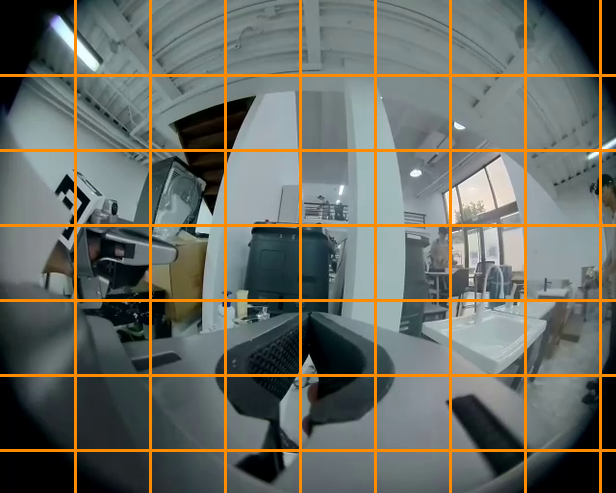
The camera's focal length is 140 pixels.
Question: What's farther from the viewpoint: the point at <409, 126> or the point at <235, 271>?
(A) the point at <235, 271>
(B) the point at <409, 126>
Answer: B

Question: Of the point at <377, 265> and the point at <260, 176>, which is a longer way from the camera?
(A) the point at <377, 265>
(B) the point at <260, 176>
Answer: B

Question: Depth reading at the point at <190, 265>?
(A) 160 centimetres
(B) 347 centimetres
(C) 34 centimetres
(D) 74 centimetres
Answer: D

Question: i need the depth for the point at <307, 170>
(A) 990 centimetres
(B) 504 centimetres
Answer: B

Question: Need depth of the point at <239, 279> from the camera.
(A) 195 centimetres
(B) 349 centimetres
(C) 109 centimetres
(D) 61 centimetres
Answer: C

